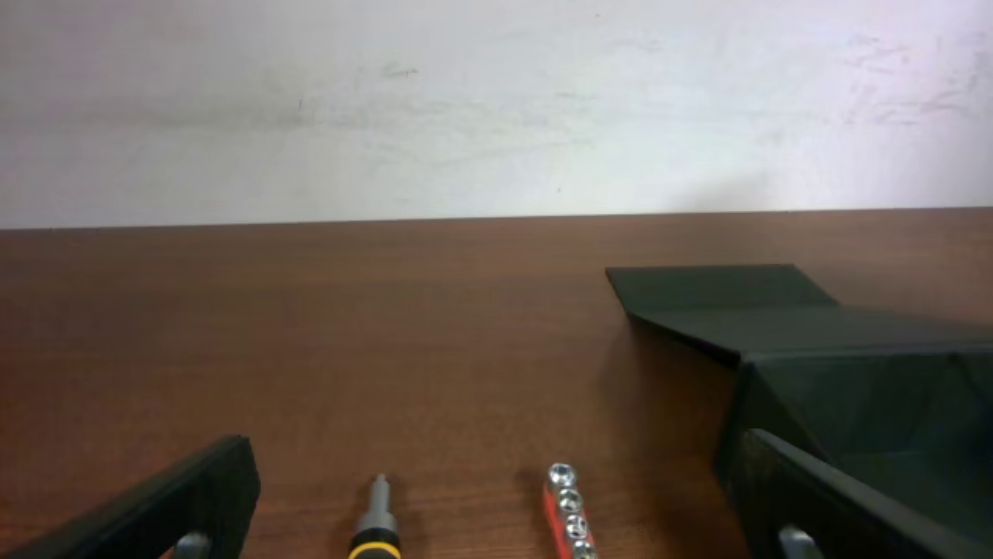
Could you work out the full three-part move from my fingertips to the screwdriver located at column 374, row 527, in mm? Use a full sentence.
The fingertips will meet the screwdriver located at column 374, row 527 after a gripper-frame move of 60 mm to the left, 144 mm down and 96 mm forward.
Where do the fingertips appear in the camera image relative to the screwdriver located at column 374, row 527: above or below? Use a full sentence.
In the camera image, the fingertips are above the screwdriver located at column 374, row 527.
